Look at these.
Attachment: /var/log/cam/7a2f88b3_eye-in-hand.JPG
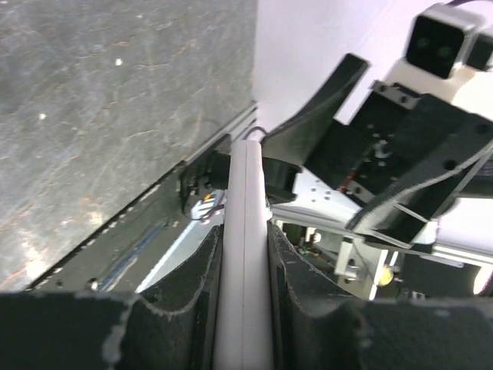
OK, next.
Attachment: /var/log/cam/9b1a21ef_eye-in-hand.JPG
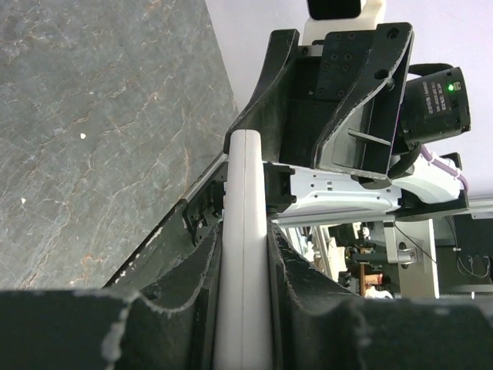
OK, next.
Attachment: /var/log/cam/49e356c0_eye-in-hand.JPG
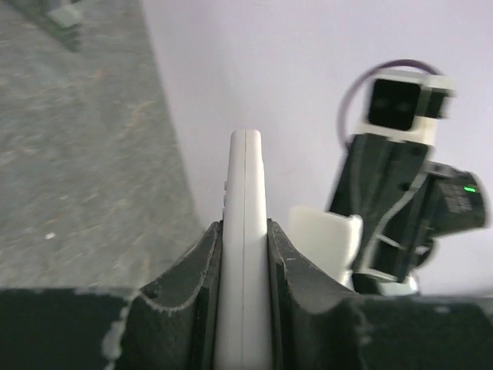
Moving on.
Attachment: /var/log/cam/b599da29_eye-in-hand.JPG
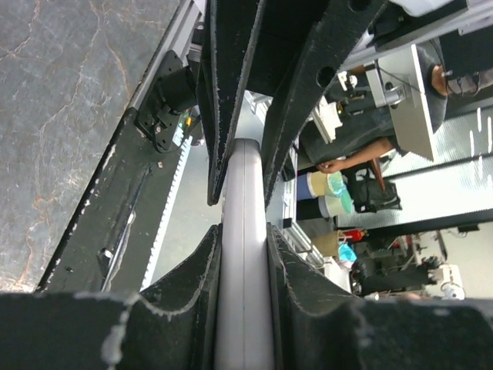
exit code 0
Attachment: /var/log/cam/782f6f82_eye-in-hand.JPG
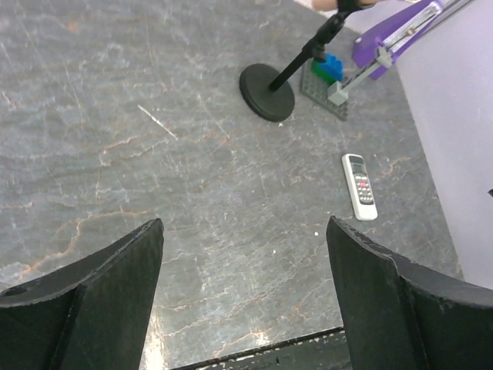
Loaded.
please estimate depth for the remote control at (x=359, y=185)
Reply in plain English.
I'd estimate 64.9 centimeters.
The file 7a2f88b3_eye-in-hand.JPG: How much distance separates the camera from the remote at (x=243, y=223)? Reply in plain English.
The camera is 12.1 centimeters from the remote at (x=243, y=223).
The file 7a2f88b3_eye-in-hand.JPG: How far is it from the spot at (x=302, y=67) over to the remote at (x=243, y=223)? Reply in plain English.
~68.3 centimeters
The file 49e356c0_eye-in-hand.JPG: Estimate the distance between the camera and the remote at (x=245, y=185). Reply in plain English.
It's roughly 13.8 centimeters from the lens.
